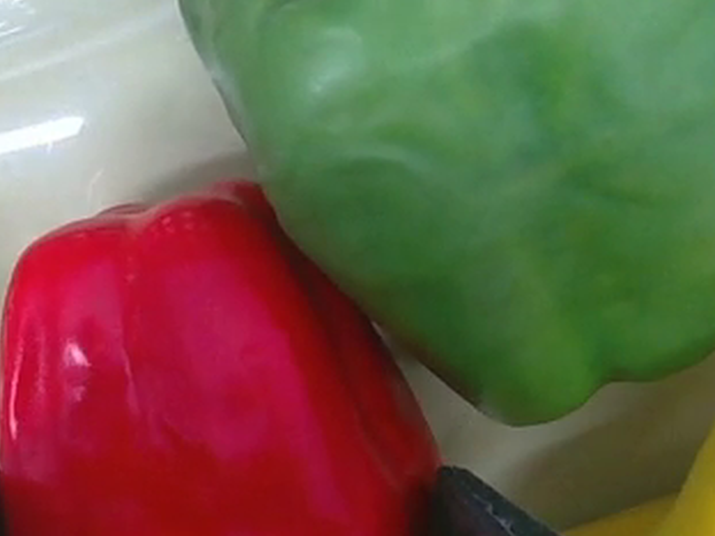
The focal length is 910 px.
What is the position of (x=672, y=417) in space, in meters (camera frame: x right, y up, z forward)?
(0.064, -0.031, 0.189)

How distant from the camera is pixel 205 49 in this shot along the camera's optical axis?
0.117 metres

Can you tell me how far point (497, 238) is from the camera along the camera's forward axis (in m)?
0.115

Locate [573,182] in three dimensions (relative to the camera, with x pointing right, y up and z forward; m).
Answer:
(0.025, 0.010, 0.112)

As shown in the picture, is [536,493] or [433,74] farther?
[536,493]

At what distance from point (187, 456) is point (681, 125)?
7.1cm

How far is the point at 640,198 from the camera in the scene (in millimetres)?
115

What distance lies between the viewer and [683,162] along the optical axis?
112mm

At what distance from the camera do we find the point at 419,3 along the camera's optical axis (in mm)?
103

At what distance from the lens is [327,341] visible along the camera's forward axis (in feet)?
0.397

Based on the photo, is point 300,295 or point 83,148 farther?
point 83,148

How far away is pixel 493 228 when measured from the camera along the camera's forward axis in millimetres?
114

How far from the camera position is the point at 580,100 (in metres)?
0.106

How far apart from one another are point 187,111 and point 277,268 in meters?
0.060

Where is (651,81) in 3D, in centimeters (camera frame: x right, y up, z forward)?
(3.2, 2.0, 10.6)

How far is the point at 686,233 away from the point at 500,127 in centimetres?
3.0

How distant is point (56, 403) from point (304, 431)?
0.034 metres

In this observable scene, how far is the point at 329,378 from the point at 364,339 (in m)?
0.015

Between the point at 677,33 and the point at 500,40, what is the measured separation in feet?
0.062

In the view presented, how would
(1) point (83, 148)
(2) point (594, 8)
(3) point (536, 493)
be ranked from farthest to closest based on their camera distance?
(3) point (536, 493), (1) point (83, 148), (2) point (594, 8)

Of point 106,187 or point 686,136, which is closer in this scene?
point 686,136

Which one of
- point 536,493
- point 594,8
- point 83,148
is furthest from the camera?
point 536,493

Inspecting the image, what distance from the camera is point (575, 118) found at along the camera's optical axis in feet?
0.353
